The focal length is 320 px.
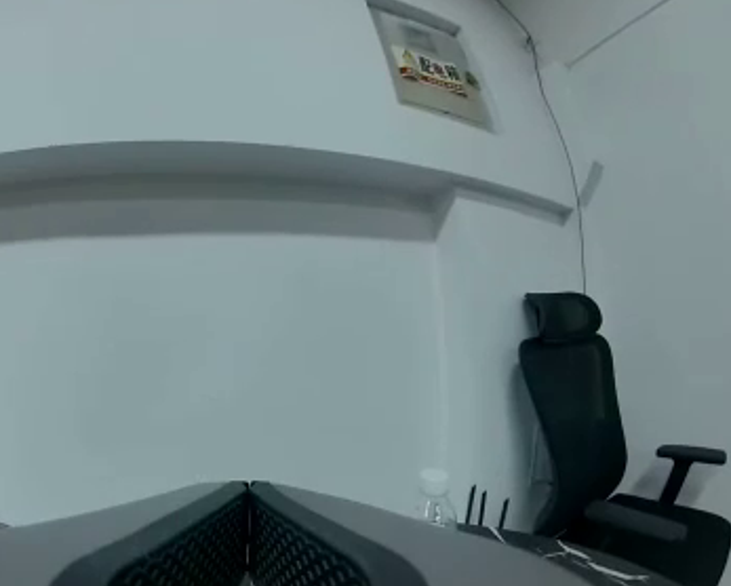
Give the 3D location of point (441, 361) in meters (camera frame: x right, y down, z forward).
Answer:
(0.236, 0.203, 0.994)

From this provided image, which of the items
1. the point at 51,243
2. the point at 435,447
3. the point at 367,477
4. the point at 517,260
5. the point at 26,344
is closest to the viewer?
the point at 26,344

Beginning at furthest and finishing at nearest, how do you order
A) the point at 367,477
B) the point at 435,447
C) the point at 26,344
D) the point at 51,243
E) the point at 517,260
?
the point at 517,260 > the point at 435,447 > the point at 367,477 > the point at 51,243 > the point at 26,344

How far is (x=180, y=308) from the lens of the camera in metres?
0.63

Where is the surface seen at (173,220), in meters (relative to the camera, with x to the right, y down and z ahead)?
(-0.438, -0.186, 0.651)

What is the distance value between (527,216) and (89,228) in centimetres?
134.1

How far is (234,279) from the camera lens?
2.325 ft

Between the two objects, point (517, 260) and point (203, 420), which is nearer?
point (203, 420)

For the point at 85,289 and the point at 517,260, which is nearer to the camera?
the point at 85,289

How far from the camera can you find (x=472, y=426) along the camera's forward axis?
893 millimetres

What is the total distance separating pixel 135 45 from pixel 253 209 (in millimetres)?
502

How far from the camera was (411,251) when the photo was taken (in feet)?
3.26

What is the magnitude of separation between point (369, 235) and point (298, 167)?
0.28 metres

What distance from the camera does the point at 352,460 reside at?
0.80 metres

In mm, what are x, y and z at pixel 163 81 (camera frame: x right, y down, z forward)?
(-396, -486, 539)

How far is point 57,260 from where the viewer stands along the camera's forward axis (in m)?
0.49

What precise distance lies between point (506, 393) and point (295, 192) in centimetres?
84.3

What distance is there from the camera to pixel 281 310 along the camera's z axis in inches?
29.85

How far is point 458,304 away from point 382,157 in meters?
0.46

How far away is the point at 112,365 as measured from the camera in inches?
20.76

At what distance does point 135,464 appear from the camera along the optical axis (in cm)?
51.6

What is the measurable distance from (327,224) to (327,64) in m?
0.43
